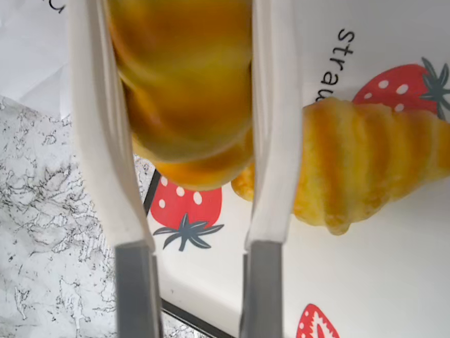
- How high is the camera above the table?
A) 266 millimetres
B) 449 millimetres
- A) 266 millimetres
